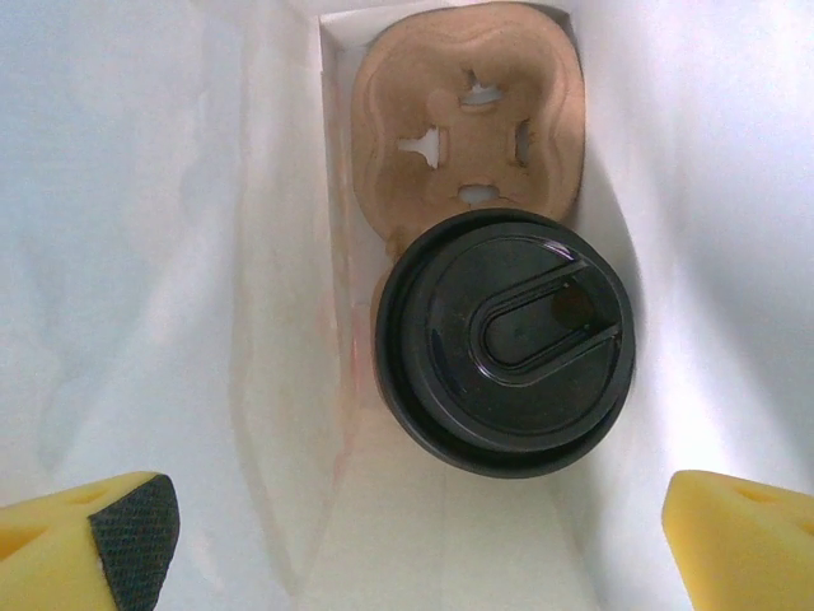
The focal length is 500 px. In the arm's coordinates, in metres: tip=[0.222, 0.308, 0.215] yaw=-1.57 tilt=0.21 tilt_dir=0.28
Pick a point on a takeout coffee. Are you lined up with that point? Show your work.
Takeout coffee: pixel (503, 336)
Spot straight below the gripper: (426, 377)
Offset right in the picture ≈ 0.024 m
Offset up in the picture ≈ 0.010 m
Picture right, in the arm's axes = (cos(yaw), sin(yaw)) = (cos(-1.57), sin(-1.57)) = (0.001, -1.000)
Picture up, in the arm's axes = (-sin(yaw), cos(yaw)) = (1.000, 0.001)
Move = offset right × picture right + offset up × picture up = 0.024 × (0.001, -1.000) + 0.010 × (1.000, 0.001) = (0.010, -0.024) m
New position = tip + move = (0.222, 0.308) + (0.010, -0.024) = (0.232, 0.284) m
Length of the move = √(0.010² + (-0.024)²) = 0.026 m
Lined up (within 0.02 m)? 0.026 ≥ 0.02, so no
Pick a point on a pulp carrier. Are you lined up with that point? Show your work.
Pulp carrier: pixel (464, 103)
Spot straight below the gripper: (426, 377)
Offset right in the picture ≈ 0.016 m
Offset up in the picture ≈ 0.095 m
Picture right, in the arm's axes = (cos(yaw), sin(yaw)) = (cos(-1.57), sin(-1.57)) = (0.001, -1.000)
Picture up, in the arm's axes = (-sin(yaw), cos(yaw)) = (1.000, 0.001)
Move = offset right × picture right + offset up × picture up = 0.016 × (0.001, -1.000) + 0.095 × (1.000, 0.001) = (0.095, -0.016) m
New position = tip + move = (0.222, 0.308) + (0.095, -0.016) = (0.317, 0.292) m
Length of the move = √(0.095² + (-0.016)²) = 0.096 m
Lined up (within 0.02 m)? 0.096 ≥ 0.02, so no
